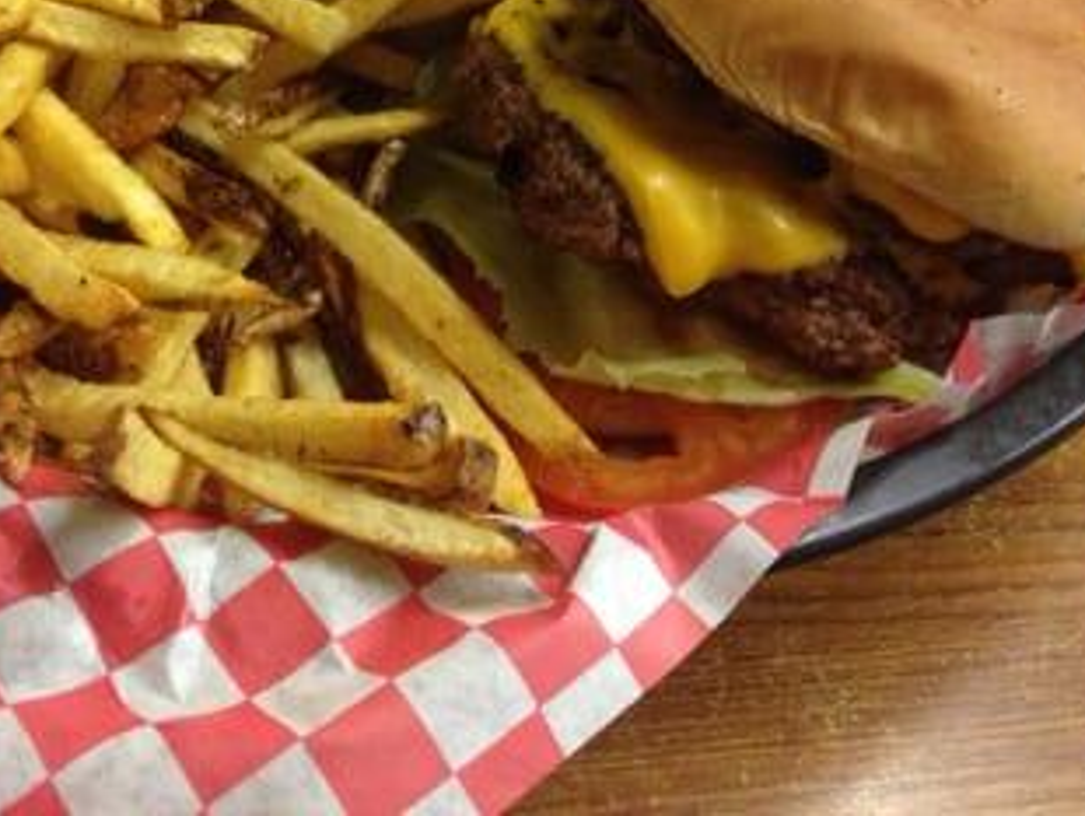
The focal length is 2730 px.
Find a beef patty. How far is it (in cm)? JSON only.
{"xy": [782, 306], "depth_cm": 45.2}
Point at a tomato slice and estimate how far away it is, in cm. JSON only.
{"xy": [673, 436], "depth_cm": 46.7}
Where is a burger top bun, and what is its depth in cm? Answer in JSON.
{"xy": [897, 26], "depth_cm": 44.3}
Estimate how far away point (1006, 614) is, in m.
0.450
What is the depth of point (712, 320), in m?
0.466
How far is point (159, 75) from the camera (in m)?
0.473
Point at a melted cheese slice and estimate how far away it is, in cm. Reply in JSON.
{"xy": [663, 152], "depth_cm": 45.8}
